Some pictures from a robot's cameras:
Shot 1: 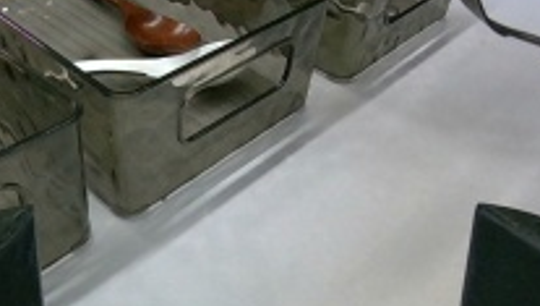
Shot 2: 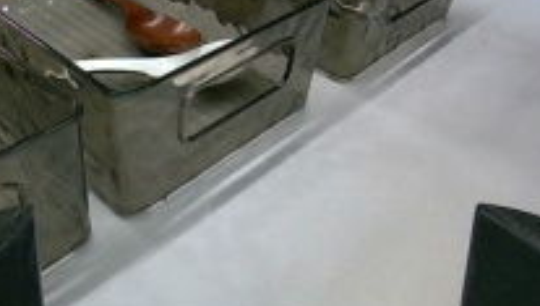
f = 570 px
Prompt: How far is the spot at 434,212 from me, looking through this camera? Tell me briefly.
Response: I'd estimate 0.312 meters.

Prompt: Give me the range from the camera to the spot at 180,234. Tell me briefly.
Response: 0.276 meters.

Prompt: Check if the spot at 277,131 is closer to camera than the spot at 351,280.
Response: nope

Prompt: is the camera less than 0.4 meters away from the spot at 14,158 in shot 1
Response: yep

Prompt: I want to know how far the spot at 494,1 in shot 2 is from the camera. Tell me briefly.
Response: 0.513 meters, roughly.

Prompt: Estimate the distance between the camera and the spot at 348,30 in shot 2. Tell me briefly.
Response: Approximately 0.370 meters.

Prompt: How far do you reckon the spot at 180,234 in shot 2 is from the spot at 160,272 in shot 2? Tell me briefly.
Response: 0.026 meters

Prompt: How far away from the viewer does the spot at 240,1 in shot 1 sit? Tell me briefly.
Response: I'd estimate 0.371 meters.

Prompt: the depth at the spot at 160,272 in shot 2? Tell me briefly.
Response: Looks like 0.256 meters.

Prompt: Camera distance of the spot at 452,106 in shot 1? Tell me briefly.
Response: Looks like 0.390 meters.

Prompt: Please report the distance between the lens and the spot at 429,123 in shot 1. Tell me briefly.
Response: 0.372 meters from the camera.

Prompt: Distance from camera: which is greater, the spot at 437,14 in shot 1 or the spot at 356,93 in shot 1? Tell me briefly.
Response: It would be the spot at 437,14 in shot 1.

